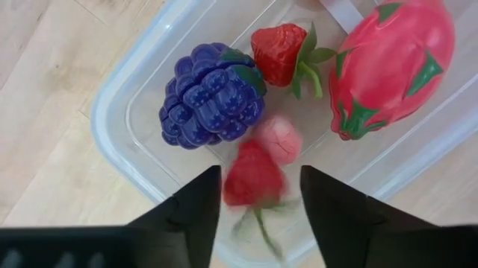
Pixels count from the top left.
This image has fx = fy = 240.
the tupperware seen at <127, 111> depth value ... 15.8 cm.
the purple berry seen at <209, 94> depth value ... 10.7 cm.
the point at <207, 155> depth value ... 16.3 cm.
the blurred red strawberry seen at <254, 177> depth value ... 10.3 cm.
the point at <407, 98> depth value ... 10.2 cm.
